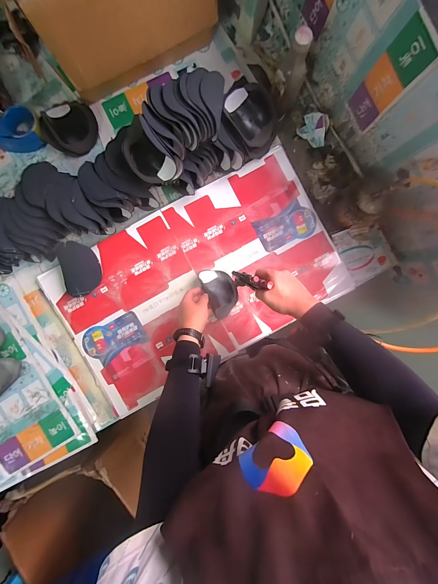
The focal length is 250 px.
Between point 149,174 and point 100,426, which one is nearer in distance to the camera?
point 149,174

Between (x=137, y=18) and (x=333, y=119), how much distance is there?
1.839ft

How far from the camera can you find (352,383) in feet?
1.33

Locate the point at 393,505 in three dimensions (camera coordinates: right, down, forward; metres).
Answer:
(0.151, 0.184, 0.212)

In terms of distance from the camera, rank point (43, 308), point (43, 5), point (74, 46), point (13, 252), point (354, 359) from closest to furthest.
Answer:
point (354, 359) < point (43, 5) < point (74, 46) < point (13, 252) < point (43, 308)

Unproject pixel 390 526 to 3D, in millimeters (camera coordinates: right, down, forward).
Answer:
(138, 190, 198)

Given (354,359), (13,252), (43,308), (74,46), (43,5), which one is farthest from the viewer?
(43,308)

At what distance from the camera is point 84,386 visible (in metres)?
0.72

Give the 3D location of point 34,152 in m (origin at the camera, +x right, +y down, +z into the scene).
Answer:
(-0.539, -0.409, 0.717)

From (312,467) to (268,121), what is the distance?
0.75 metres

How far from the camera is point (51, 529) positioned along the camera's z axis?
1.04 meters

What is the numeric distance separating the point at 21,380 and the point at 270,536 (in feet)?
2.60

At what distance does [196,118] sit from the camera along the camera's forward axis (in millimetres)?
547

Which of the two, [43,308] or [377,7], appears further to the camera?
[43,308]

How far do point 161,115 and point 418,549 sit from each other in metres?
0.73

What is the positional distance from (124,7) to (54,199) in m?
0.44

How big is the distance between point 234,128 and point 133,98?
13.26 inches

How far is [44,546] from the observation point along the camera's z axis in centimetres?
101.3

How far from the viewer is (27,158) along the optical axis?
0.72 meters

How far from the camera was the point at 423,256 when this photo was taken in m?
0.67

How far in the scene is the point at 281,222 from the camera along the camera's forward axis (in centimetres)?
72.3

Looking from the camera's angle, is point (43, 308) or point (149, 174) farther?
point (43, 308)

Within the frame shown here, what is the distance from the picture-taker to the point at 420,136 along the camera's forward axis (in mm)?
538
